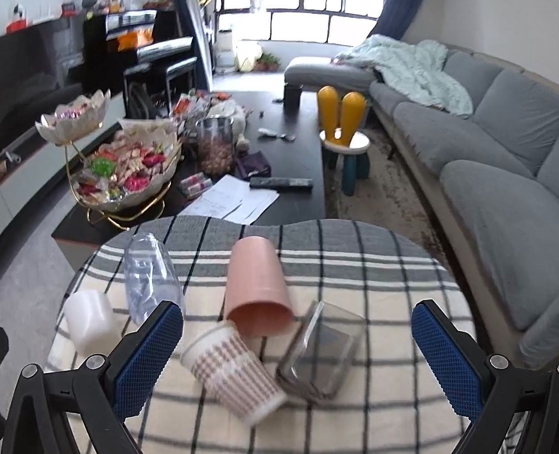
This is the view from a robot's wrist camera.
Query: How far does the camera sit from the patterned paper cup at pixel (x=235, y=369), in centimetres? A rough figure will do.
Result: It's about 22 centimetres away.
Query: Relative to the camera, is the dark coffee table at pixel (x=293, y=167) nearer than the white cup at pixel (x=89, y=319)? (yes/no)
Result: no
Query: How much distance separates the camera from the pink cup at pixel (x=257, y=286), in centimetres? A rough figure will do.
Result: The depth is 27 centimetres.
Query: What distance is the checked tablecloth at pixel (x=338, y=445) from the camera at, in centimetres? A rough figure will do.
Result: It's roughly 21 centimetres from the lens.
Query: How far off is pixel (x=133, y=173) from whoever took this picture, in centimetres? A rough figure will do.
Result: Somewhere near 56 centimetres.
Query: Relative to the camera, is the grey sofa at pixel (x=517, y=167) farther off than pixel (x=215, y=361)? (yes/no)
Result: yes
